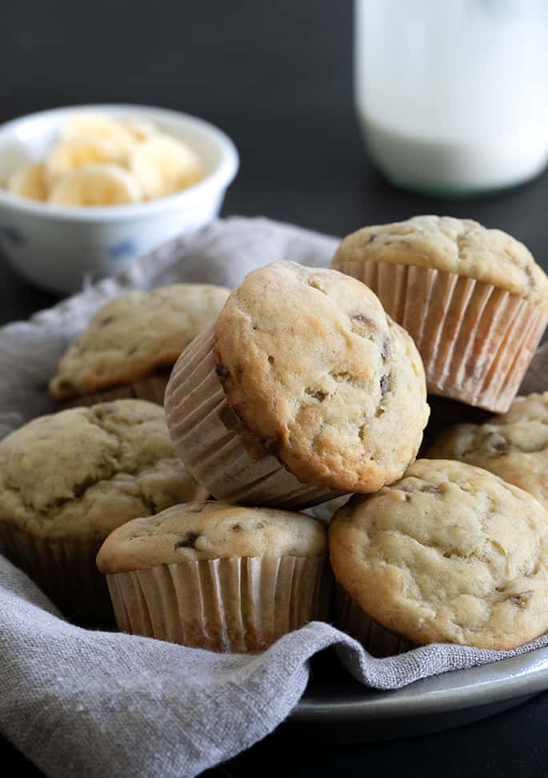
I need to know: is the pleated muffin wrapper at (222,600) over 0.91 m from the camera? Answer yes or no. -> No
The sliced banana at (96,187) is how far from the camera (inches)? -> 25.9 in
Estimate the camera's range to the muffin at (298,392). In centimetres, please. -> 40.2 cm
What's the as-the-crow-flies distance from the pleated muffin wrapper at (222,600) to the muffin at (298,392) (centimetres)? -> 5.8 cm
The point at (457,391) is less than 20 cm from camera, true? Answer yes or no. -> No
